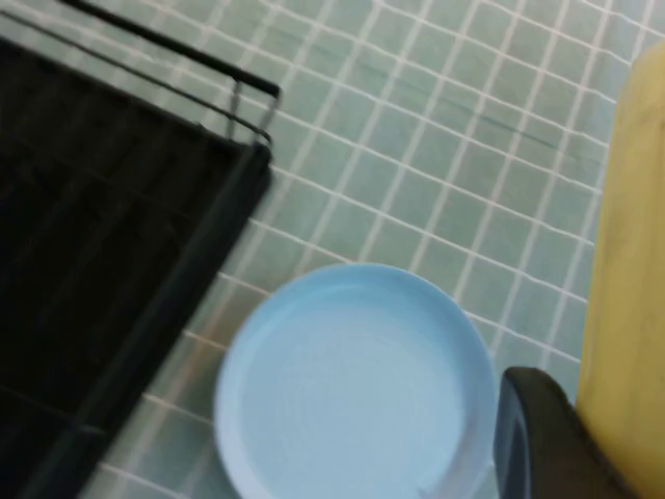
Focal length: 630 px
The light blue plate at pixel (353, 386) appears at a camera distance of 42.5cm.
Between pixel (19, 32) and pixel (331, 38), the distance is 25.3cm.
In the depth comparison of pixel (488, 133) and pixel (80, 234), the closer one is pixel (80, 234).
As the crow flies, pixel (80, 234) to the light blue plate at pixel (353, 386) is 22.0cm.
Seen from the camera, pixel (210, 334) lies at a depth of 43.7cm.
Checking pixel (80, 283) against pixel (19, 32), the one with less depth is pixel (80, 283).
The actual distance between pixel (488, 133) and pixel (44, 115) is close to 35.2cm.
